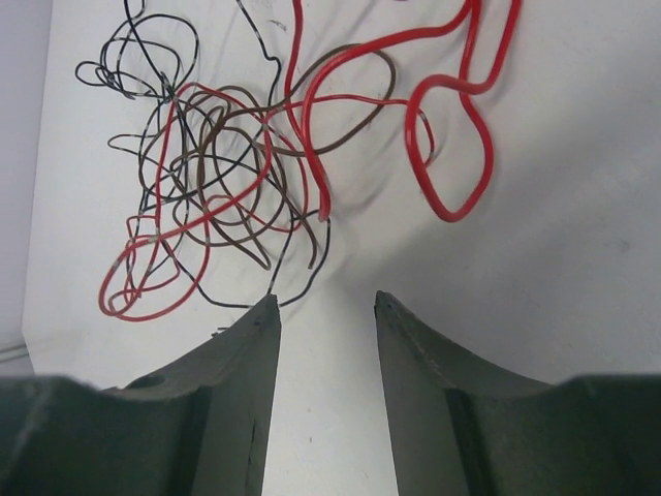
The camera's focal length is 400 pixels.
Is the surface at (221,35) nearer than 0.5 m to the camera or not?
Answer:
Yes.
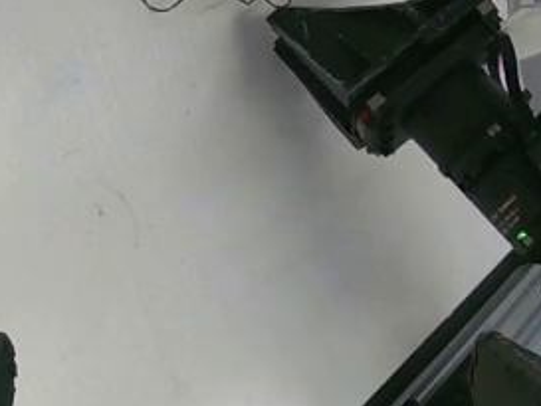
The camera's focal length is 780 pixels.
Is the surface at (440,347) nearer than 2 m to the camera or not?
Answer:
Yes.
